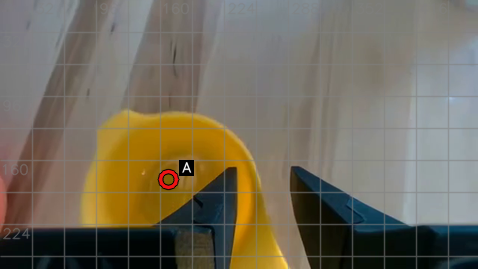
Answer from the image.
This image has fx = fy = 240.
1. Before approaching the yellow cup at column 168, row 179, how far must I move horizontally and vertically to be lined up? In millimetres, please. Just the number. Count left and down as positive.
[52, 13]
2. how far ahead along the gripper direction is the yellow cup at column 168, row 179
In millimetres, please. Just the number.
18
